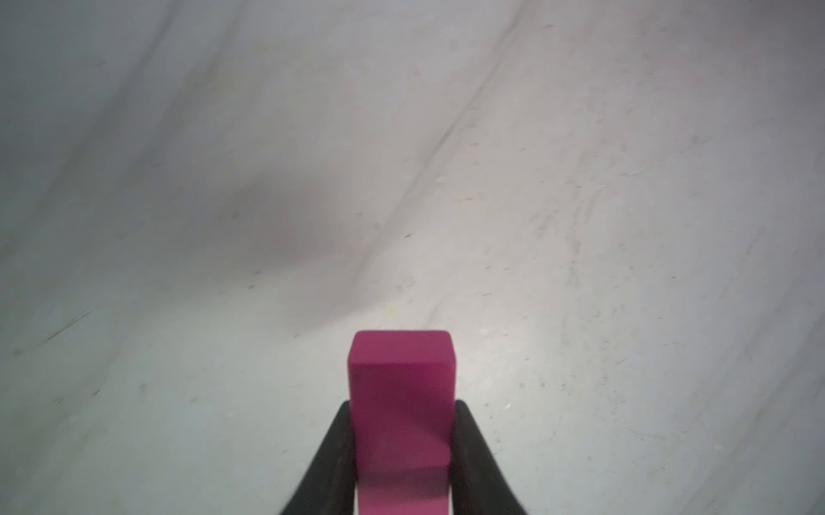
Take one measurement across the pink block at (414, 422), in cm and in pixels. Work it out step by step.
Actual span ~ 2.7 cm
Opposite edges: (352, 422), (453, 422)
Apparent span = 453 - 352 = 101 px
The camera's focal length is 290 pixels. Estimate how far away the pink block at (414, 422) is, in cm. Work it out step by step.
Depth = focal length * actual span / apparent span = 290 * 2.7 / 101 = 7.8 cm
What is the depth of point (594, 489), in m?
0.199
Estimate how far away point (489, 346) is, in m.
0.172
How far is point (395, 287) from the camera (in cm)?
15.8
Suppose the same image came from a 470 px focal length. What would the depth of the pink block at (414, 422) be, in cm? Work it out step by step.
Depth = focal length * actual span / apparent span = 470 * 2.7 / 101 = 12.6 cm
